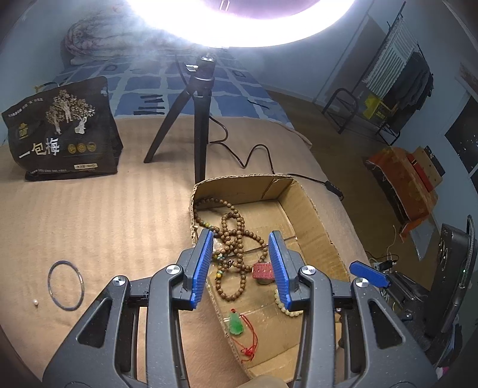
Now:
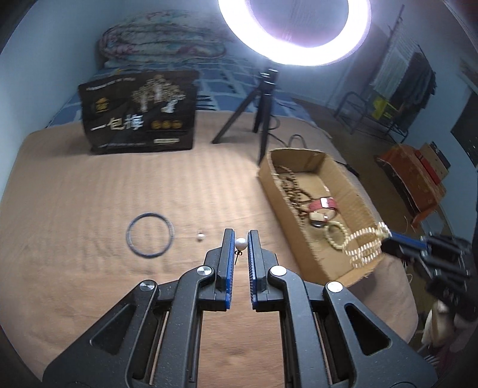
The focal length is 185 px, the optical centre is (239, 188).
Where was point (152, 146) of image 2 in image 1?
[74, 172]
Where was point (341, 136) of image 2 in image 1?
[328, 135]
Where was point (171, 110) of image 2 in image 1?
[83, 131]
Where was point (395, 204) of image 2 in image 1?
[383, 212]
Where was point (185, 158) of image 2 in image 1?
[105, 188]
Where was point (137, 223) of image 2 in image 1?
[55, 270]
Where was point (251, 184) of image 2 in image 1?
[179, 225]
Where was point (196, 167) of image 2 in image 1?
[113, 200]
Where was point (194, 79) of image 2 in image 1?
[104, 86]
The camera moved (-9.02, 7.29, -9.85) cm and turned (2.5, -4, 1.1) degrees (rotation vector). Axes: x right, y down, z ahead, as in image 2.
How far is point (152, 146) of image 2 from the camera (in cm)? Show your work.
Match in image 1: (74, 172)
Lens distortion: too large to triangulate
Estimated depth ≈ 33.4 cm
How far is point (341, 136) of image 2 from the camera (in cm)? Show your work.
Match in image 1: (328, 135)
Lens distortion: too large to triangulate
Estimated depth ≈ 147.1 cm
